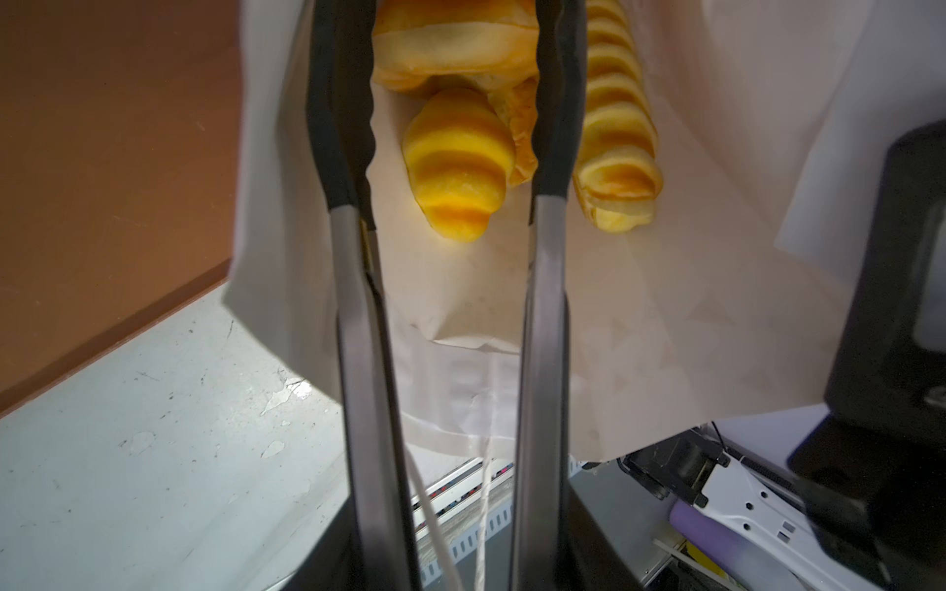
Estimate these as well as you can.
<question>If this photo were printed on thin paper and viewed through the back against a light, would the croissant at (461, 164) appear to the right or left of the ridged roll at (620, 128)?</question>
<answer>right</answer>
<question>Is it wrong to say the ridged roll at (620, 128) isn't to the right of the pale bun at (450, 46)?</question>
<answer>yes</answer>
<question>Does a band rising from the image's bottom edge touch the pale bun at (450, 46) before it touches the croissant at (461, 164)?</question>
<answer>no</answer>
